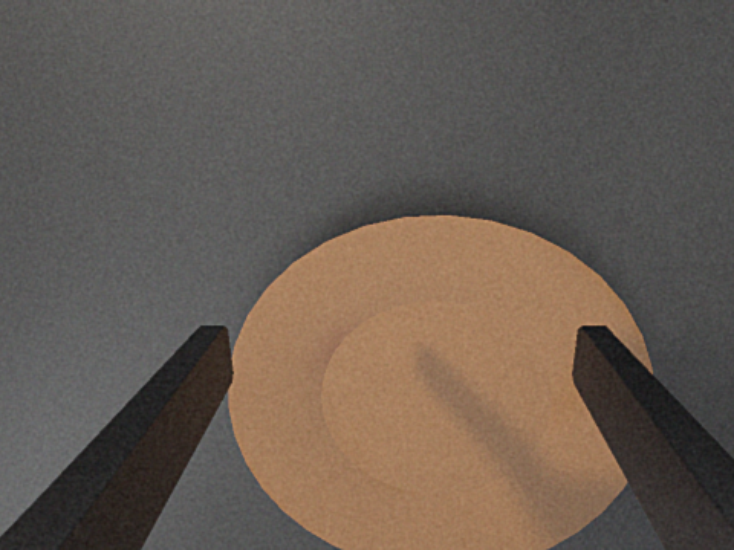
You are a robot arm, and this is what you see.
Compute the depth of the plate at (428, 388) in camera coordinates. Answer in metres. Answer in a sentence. The plate at (428, 388) appears at a camera distance of 0.226m.
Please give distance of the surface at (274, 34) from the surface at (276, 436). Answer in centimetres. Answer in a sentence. Between the surface at (274, 34) and the surface at (276, 436), the distance is 16.4cm.
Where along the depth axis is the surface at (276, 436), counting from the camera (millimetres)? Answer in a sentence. The surface at (276, 436) is at a depth of 235mm.
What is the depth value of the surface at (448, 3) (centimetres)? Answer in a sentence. The estimated depth of the surface at (448, 3) from the camera is 17.5cm.
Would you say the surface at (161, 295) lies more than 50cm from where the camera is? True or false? false
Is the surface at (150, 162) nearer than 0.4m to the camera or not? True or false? true
